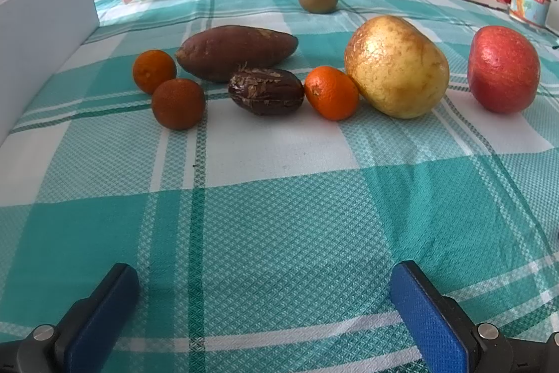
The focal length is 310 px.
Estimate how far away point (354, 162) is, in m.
0.152
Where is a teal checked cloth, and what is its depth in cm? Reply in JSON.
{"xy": [265, 369], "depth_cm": 9.0}
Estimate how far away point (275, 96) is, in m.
0.169
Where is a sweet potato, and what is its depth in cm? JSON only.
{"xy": [212, 54], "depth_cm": 18.9}
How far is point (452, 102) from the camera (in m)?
0.190
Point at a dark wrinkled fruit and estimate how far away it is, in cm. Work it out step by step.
Pixel: (265, 92)
Endpoints: (228, 91), (303, 91)
Apparent span = 303 − 228 = 75 px
Actual span ≈ 4.3 cm
Depth = focal length × actual span / apparent span = 310 × 4.3 / 75 = 17.8 cm
